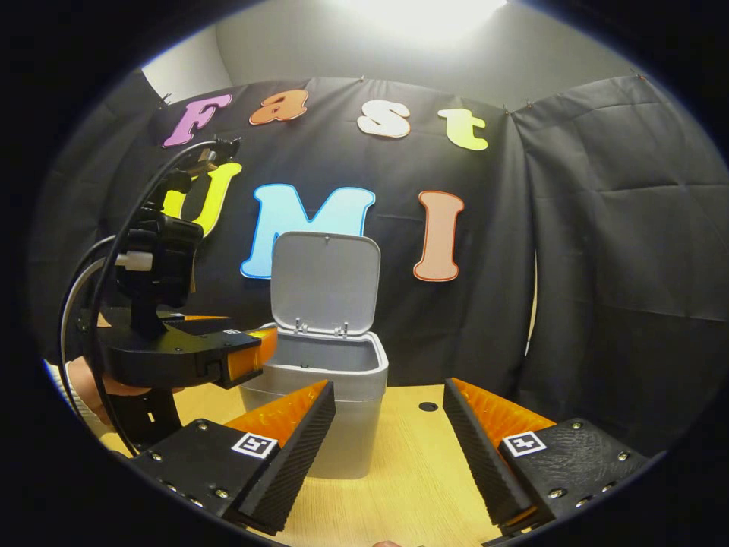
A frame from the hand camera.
- distance camera the point at (294,259)
- Somewhere near 410 mm.
- Tell me if the point at (445,315) is farther away than the point at (218,384). Return a boolean.
- true
- Looking at this photo, what's the depth of the point at (478,348)?
- 695 mm.
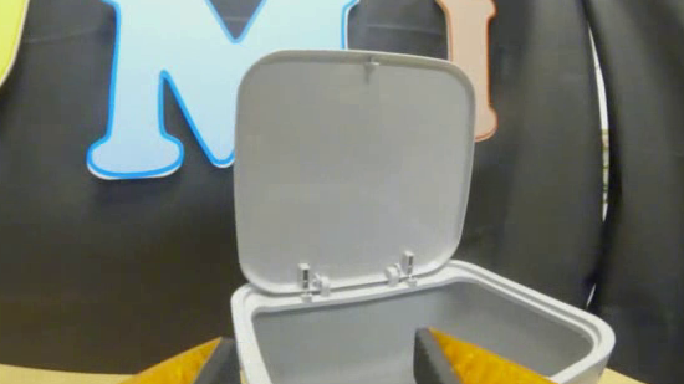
- distance camera the point at (414,36)
- Somewhere near 707 mm.
- Tell me if the point at (386,113) is farther away than the point at (614,230). Return a boolean.
- false
- Looking at this photo, what's the depth of the point at (292,224)?
- 336 mm.
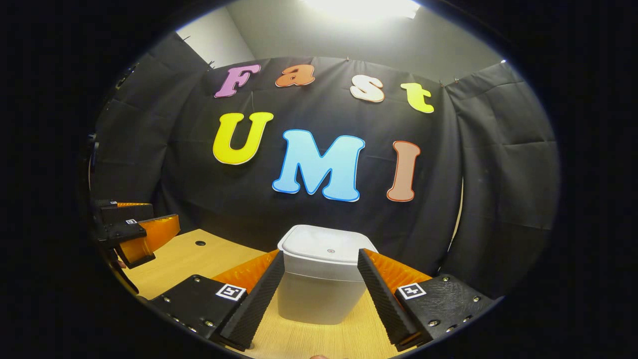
- distance camera the point at (382,141)
- Somewhere near 633 mm.
- Tell me if the point at (225,114) is farther away than the point at (235,263). Return a boolean.
- true
- Looking at this photo, what's the depth of the point at (273,184)?
- 619 mm.
